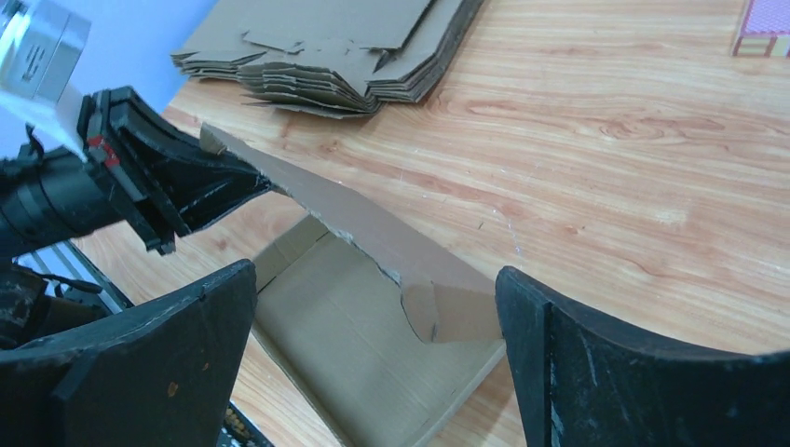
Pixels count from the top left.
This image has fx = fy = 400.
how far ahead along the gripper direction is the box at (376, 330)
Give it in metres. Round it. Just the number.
0.06
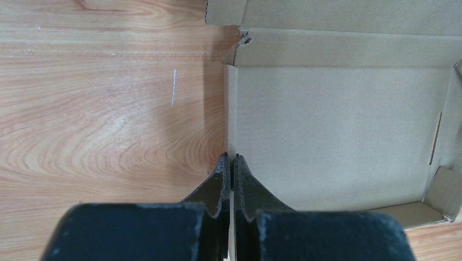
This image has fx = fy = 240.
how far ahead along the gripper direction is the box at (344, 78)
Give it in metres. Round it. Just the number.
0.06
